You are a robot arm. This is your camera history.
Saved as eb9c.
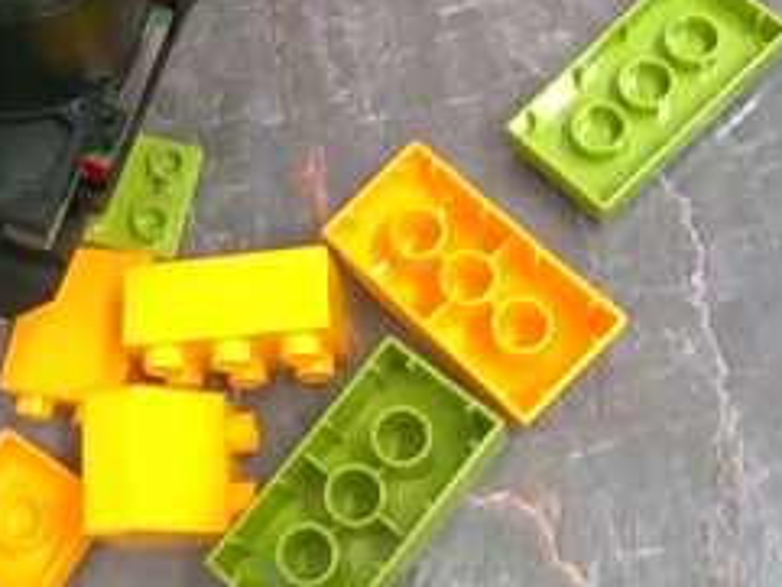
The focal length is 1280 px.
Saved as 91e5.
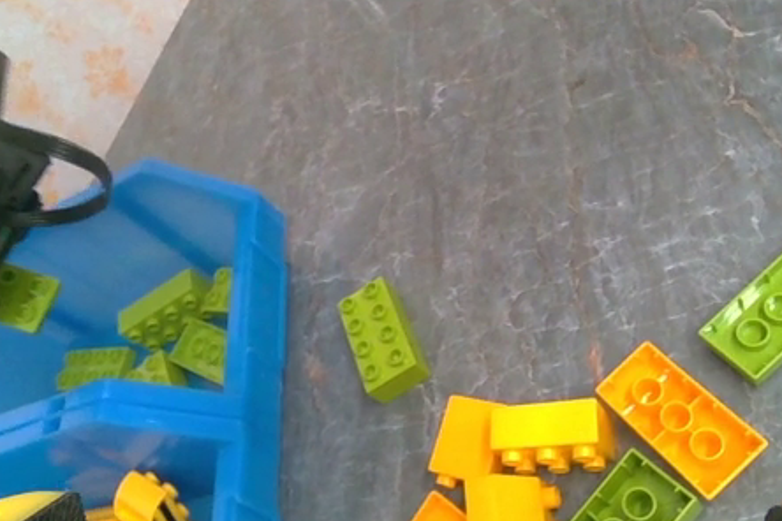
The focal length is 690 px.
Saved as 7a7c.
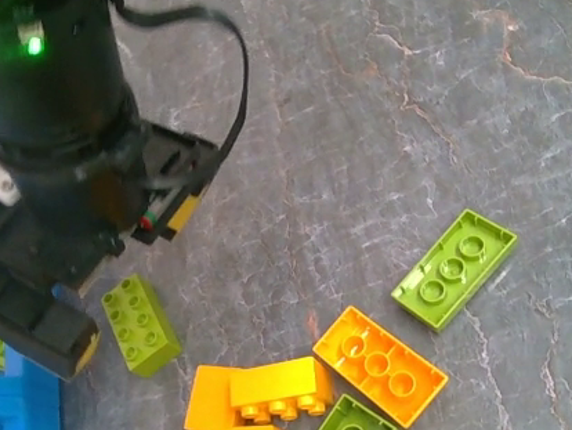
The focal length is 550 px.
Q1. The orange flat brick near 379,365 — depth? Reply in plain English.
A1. The orange flat brick near 379,365 is at a depth of 27.6 cm.

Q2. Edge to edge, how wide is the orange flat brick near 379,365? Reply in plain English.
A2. The physical width of the orange flat brick near 379,365 comes out to 3.2 cm.

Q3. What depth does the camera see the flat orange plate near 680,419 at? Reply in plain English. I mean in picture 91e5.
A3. The flat orange plate near 680,419 appears at a camera distance of 28.4 cm.

